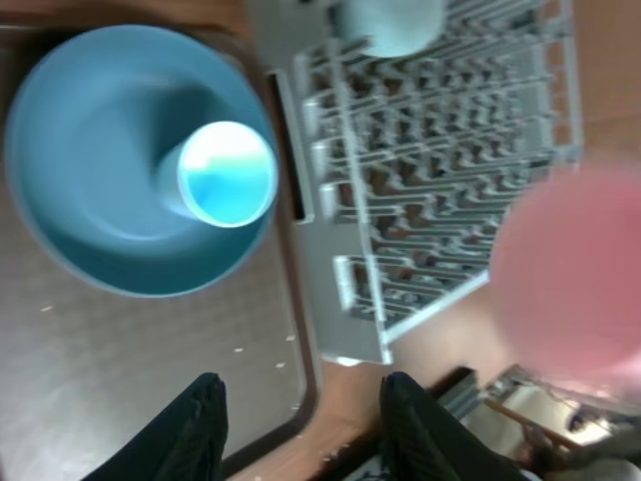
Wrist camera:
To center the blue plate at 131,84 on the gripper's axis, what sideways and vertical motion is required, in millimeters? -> Move 137 millimetres to the left and 32 millimetres up to align with the blue plate at 131,84.
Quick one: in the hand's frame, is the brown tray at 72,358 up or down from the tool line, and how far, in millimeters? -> The up/down move of the end effector in its own frame that lines it up with the brown tray at 72,358 is 158 millimetres down.
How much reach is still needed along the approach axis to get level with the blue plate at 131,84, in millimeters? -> Something like 301 millimetres.
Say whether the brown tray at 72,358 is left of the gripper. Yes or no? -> Yes.
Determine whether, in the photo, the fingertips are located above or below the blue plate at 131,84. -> The fingertips appear below the blue plate at 131,84 in the photo.
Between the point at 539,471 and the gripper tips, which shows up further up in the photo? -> In the photo, the gripper tips appear further up.
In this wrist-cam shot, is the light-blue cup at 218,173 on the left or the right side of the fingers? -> Confirmed: left.
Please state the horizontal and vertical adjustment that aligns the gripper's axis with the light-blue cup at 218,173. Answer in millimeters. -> To line the gripper up with the light-blue cup at 218,173 in its own frame, it should move 67 millimetres to the left and 35 millimetres down.
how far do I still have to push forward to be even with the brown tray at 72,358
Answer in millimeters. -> That'd be 191 millimetres.
